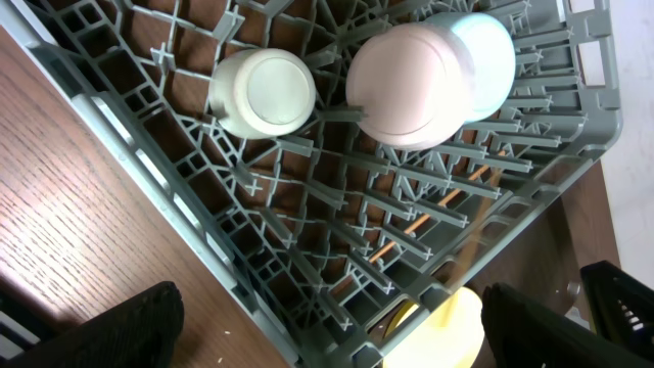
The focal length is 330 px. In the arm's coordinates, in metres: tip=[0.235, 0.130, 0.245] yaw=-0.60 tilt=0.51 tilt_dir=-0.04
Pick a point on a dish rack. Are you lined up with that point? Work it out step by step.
Dish rack: pixel (328, 221)
Going straight down, the gripper lands at: (215, 173)
Error right in the image ≈ 0.117 m
Error up in the image ≈ -0.060 m
Image right, in the arm's axes = (cos(yaw), sin(yaw)) = (cos(-0.60), sin(-0.60)) = (0.825, -0.565)
Image up, in the arm's axes = (-sin(yaw), cos(yaw)) = (0.565, 0.825)
Move = error right × image right + error up × image up = 0.117 × (0.825, -0.565) + (-0.060) × (0.565, 0.825) = (0.063, -0.116) m
New position = tip + move = (0.235, 0.130) + (0.063, -0.116) = (0.298, 0.014) m
Distance to move = √(0.063² + (-0.116)²) = 0.132 m
Lined up (within 0.02 m)? 0.132 ≥ 0.02, so no
